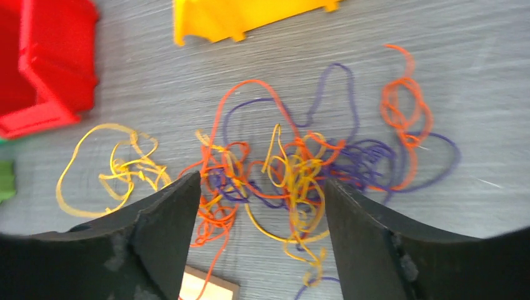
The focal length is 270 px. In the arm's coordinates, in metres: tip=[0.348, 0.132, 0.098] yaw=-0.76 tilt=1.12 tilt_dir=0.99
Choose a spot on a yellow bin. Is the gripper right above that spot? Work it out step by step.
Yellow bin: pixel (215, 20)
Going straight down, the gripper lands at: (296, 190)
Gap right in the image ≈ -0.059 m
Gap up in the image ≈ 0.144 m
Image right, in the arm's axes = (cos(yaw), sin(yaw)) = (cos(-0.76), sin(-0.76)) = (0.725, -0.689)
Image up, in the arm's axes = (-sin(yaw), cos(yaw)) = (0.689, 0.725)
Move = gap right * image right + gap up * image up = -0.059 * (0.725, -0.689) + 0.144 * (0.689, 0.725) = (0.056, 0.145) m
New position = tip + move = (0.348, 0.132) + (0.056, 0.145) = (0.404, 0.277) m
Distance to move = sqrt(0.056^2 + 0.145^2) = 0.155 m
Lined up (within 0.02 m)? 0.155 >= 0.02, so no
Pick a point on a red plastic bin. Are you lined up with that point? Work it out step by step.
Red plastic bin: pixel (49, 80)
Going straight down, the gripper lands at: (296, 190)
Gap right in the image ≈ -0.237 m
Gap up in the image ≈ 0.109 m
Image right, in the arm's axes = (cos(yaw), sin(yaw)) = (cos(-0.76), sin(-0.76)) = (0.725, -0.689)
Image up, in the arm's axes = (-sin(yaw), cos(yaw)) = (0.689, 0.725)
Move = gap right * image right + gap up * image up = -0.237 * (0.725, -0.689) + 0.109 * (0.689, 0.725) = (-0.097, 0.242) m
New position = tip + move = (0.348, 0.132) + (-0.097, 0.242) = (0.251, 0.374) m
Distance to move = sqrt((-0.097)^2 + 0.242^2) = 0.261 m
Lined up (within 0.02 m)? 0.261 >= 0.02, so no
